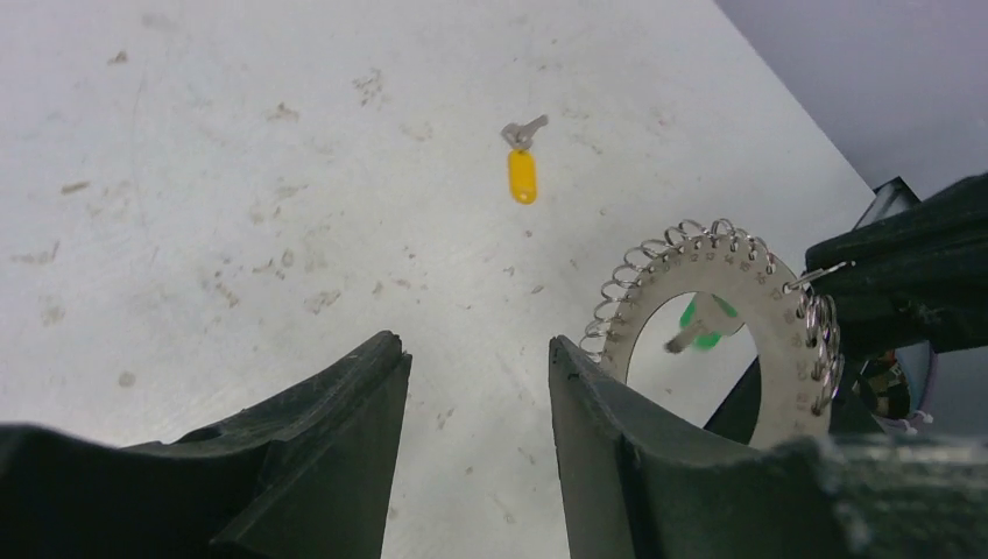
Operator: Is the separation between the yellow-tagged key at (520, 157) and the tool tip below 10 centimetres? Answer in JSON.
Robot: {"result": false}
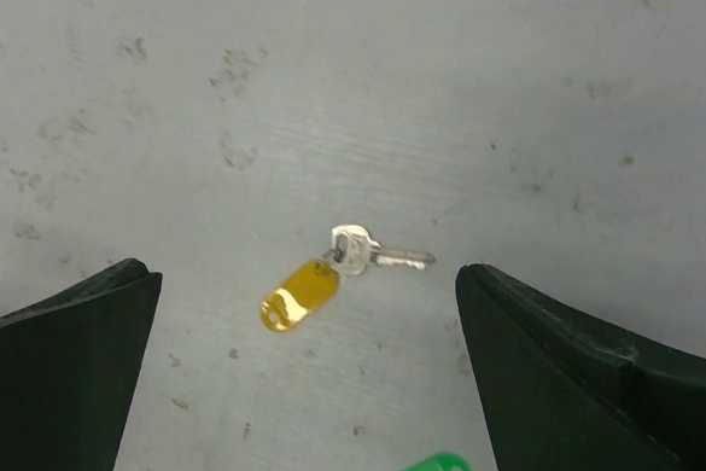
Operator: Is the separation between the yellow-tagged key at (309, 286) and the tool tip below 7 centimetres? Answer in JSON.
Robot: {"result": false}
